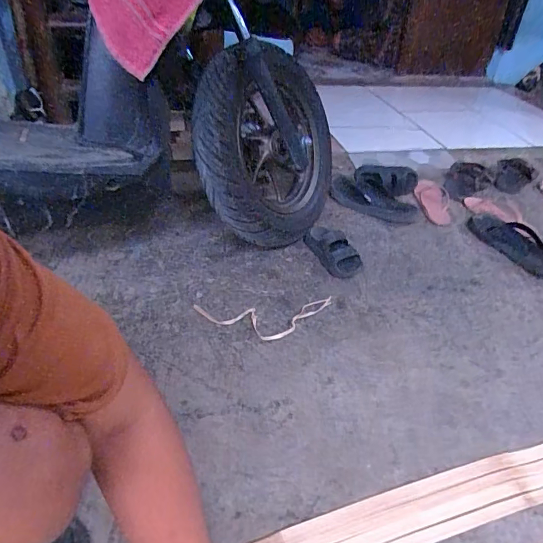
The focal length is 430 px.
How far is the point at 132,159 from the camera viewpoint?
75.9 cm

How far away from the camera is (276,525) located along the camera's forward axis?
0.595 meters

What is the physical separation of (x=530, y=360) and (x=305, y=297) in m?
0.476

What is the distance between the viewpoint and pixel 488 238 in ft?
3.970

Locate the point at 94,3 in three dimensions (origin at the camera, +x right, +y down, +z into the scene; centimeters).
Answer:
(-28.9, -43.9, 69.3)

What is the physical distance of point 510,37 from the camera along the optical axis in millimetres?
2274

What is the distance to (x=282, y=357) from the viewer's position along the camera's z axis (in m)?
0.830

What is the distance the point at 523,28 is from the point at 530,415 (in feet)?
7.304

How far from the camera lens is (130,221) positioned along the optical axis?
1139 millimetres

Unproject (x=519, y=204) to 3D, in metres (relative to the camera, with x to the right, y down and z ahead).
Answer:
(0.828, -0.224, 1.417)

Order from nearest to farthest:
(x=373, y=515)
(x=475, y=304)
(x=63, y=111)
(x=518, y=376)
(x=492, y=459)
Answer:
(x=373, y=515) → (x=492, y=459) → (x=518, y=376) → (x=475, y=304) → (x=63, y=111)

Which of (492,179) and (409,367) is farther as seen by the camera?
(492,179)

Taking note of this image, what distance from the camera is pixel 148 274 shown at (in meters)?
1.002

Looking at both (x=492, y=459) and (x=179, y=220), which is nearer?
(x=492, y=459)

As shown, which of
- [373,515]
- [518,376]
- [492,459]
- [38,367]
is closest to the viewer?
[38,367]

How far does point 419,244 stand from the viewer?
1171mm

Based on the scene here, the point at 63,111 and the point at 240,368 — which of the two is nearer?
the point at 240,368

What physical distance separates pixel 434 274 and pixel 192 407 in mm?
687

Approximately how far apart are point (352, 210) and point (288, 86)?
435 millimetres

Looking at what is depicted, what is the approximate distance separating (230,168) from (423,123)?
1197 mm

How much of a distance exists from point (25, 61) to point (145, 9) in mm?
1052

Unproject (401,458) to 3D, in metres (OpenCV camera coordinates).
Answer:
(0.208, 0.298, 0.687)

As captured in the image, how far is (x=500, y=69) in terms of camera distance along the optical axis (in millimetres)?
2422
